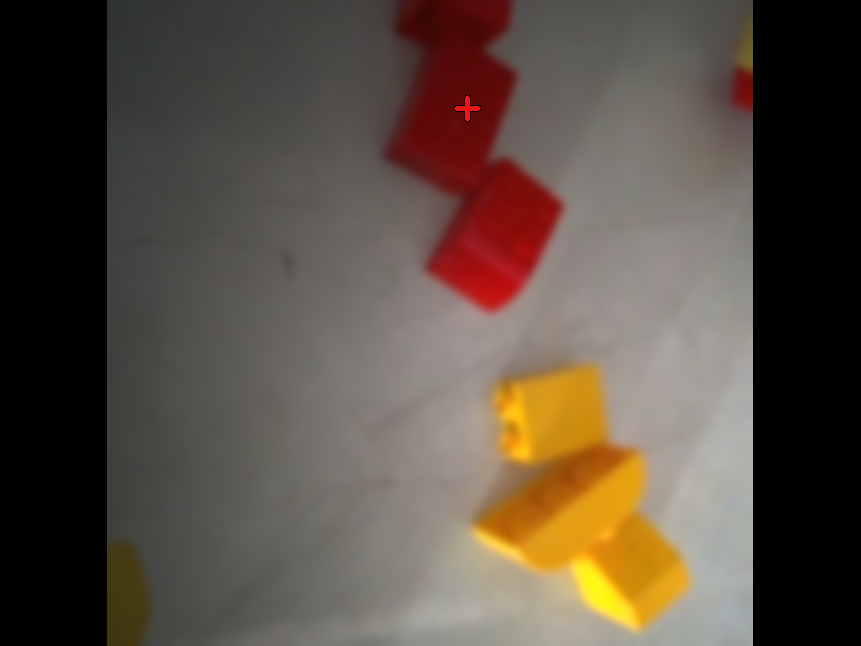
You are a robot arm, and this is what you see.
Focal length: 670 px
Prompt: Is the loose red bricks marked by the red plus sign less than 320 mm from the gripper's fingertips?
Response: yep

